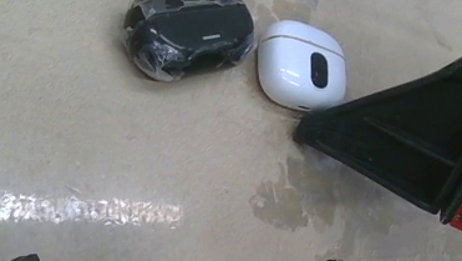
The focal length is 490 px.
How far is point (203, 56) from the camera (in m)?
0.21
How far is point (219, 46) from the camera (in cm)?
21.5
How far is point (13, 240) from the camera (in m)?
0.18
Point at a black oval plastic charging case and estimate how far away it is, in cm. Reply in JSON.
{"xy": [181, 31], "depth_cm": 20.4}
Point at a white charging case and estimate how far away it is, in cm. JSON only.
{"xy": [300, 60], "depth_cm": 24.2}
